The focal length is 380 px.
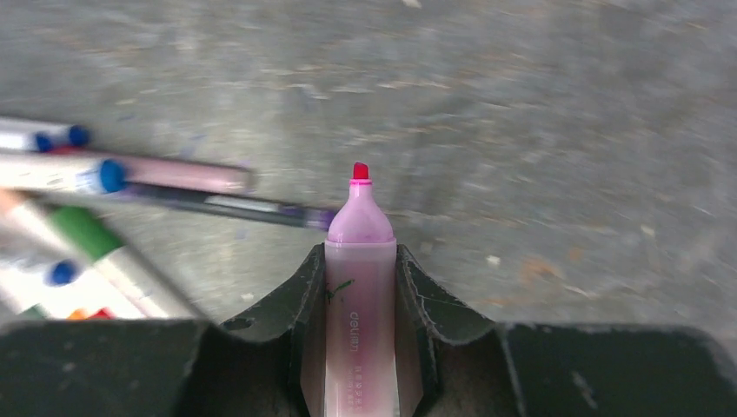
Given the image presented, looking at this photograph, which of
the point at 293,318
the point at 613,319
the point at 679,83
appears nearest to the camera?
the point at 293,318

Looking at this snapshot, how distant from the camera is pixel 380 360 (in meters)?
0.12

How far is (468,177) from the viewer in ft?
0.57

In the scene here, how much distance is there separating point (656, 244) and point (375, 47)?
16.0 cm

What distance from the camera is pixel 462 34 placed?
16.2 centimetres

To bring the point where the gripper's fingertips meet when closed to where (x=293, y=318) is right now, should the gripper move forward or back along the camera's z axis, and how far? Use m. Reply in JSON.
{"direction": "back", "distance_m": 0.072}

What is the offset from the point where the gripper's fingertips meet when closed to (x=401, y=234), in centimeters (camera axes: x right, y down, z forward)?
(1.8, -0.5, 3.1)

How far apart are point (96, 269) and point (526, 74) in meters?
0.22

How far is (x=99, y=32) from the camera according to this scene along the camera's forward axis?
0.17m

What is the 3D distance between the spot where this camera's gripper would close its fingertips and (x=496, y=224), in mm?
70

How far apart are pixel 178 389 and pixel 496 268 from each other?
0.17m

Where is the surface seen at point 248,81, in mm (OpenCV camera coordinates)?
(-53, -58, 170)

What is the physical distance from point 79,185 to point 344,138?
0.11m

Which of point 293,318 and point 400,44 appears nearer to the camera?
point 293,318

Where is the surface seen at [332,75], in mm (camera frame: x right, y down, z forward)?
(-15, -60, 168)

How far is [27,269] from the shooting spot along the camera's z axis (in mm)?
170

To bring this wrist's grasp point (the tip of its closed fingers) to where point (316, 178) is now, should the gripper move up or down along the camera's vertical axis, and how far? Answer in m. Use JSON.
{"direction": "up", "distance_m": 0.031}

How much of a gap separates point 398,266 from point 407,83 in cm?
9.0

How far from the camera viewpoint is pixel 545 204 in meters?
0.17

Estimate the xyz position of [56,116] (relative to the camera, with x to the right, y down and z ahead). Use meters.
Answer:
(-0.147, -0.044, 0.177)

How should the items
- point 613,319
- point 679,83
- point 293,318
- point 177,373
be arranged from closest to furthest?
point 177,373 < point 293,318 < point 679,83 < point 613,319

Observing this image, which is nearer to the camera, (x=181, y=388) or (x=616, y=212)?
(x=181, y=388)

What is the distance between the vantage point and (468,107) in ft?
0.55

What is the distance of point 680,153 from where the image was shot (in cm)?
16.8

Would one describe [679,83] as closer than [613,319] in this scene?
Yes

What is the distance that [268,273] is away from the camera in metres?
0.19

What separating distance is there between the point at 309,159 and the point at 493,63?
92mm
